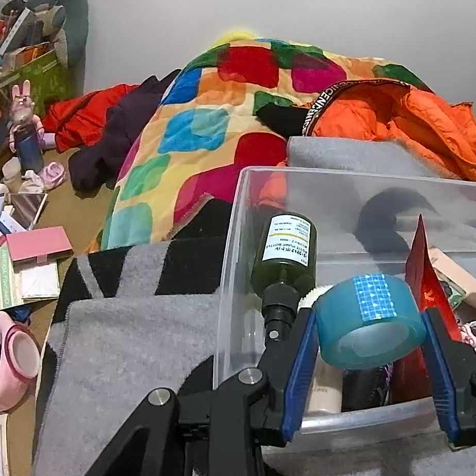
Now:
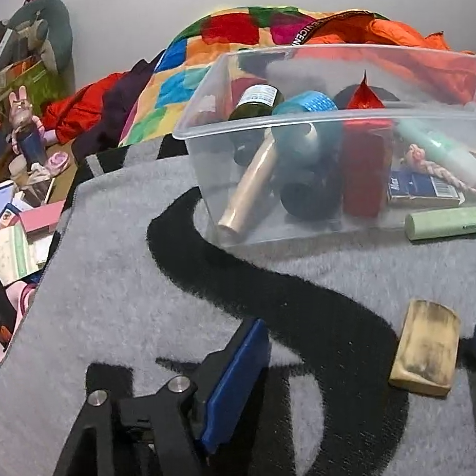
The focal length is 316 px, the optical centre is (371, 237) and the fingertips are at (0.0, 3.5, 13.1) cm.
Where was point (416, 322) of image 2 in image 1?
out of view
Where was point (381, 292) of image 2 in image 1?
out of view
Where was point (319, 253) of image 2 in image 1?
[364, 469]
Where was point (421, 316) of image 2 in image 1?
out of view
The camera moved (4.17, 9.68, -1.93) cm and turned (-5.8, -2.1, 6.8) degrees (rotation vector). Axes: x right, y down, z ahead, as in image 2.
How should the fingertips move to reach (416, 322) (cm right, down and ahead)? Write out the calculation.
In image 1: out of view, so can't triangulate
Depth ≈ 12.6 cm
Right of the camera ≈ 1.9 cm
Down from the camera ≈ 3.5 cm
Offset = (right, down, depth) − fingertips = (1.9, 3.5, 12.6) − (0.0, 3.5, 13.1) = (1.9, 0.0, -0.5) cm
Between the fingers? yes
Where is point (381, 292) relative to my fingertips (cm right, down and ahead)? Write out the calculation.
In image 1: out of view, so can't triangulate
Depth ≈ 14.9 cm
Right of the camera = (x − centre x) × depth ÷ focal length = (381 − 371) × 14.9 ÷ 316 = 0.5 cm
Down from the camera = (y − centre y) × depth ÷ focal length = (292 − 237) × 14.9 ÷ 316 = 2.6 cm
Offset = (right, down, depth) − fingertips = (0.5, 2.6, 14.9) − (0.0, 3.5, 13.1) = (0.5, -0.9, 1.8) cm
Between the fingers? no
